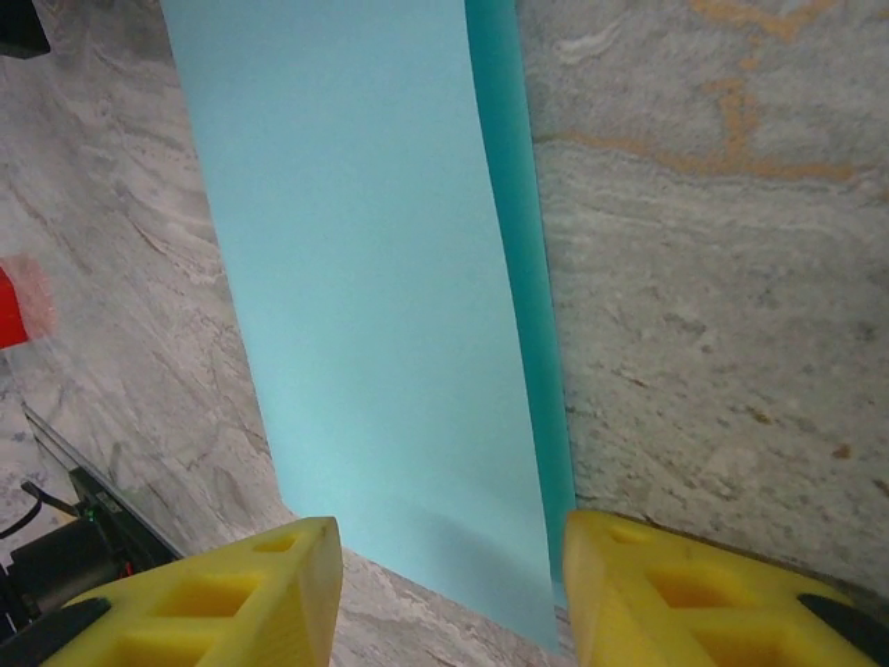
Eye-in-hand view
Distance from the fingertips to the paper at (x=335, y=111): 0.08 m.
